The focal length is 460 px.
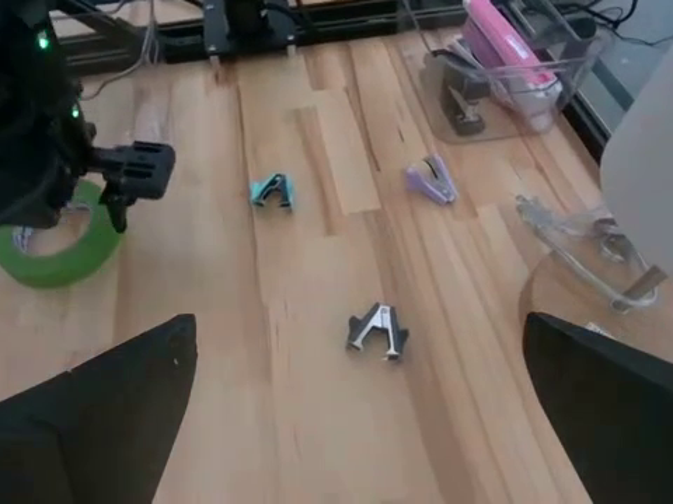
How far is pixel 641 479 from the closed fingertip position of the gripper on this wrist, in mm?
58

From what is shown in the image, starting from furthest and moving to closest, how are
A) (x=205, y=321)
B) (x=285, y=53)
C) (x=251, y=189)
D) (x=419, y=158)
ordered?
1. (x=285, y=53)
2. (x=419, y=158)
3. (x=251, y=189)
4. (x=205, y=321)

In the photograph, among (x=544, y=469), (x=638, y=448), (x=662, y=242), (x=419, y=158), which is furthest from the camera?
(x=419, y=158)

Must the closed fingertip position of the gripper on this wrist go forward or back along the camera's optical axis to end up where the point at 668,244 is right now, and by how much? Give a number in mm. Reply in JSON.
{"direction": "forward", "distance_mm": 127}

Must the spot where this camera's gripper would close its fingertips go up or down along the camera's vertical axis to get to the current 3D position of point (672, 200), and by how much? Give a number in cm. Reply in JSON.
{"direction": "up", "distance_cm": 4.4}

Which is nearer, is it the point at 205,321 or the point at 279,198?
the point at 205,321

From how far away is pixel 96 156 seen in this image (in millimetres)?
370

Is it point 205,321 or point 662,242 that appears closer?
point 662,242

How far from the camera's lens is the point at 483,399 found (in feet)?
1.230

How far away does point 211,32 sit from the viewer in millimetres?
629

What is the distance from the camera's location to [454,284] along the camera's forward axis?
1.426 ft

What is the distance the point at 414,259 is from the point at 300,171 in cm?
16.7

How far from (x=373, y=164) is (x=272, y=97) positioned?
0.575 ft

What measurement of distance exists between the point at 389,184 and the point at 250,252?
6.70 inches

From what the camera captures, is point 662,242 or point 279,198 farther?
point 279,198

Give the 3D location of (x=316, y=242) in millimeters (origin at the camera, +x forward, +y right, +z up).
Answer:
(462, -21, 9)

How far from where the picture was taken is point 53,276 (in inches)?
16.63

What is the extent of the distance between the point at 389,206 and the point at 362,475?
0.264m

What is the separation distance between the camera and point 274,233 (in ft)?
1.541

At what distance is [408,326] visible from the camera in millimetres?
411

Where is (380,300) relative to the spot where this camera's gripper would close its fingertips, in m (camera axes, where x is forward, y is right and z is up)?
(0.316, 0.034, -0.026)

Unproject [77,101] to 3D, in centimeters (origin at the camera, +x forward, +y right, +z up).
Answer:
(34.0, -19.9, 11.6)

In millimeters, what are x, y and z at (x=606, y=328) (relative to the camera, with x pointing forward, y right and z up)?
(373, 219, -62)

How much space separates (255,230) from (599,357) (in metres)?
0.412

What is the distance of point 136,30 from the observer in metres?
0.596

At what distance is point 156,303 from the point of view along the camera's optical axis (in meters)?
0.425

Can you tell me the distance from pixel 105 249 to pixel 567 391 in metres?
0.453
